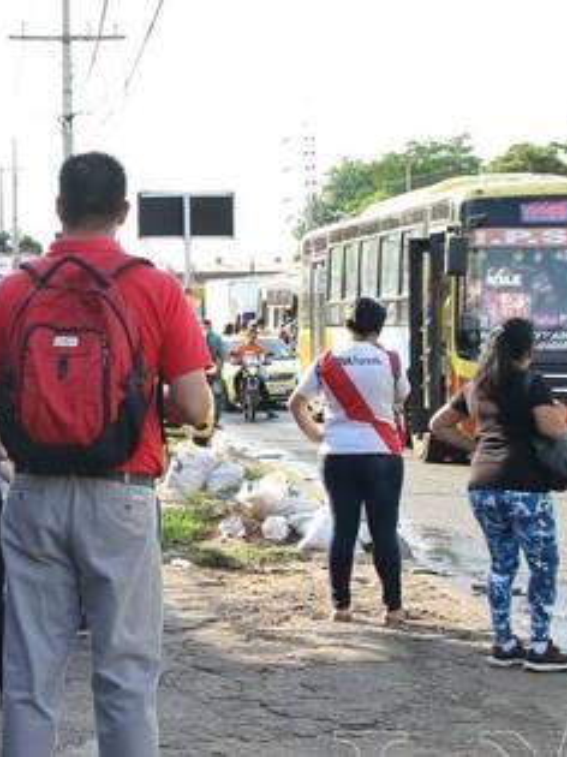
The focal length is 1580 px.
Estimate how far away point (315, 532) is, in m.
11.18
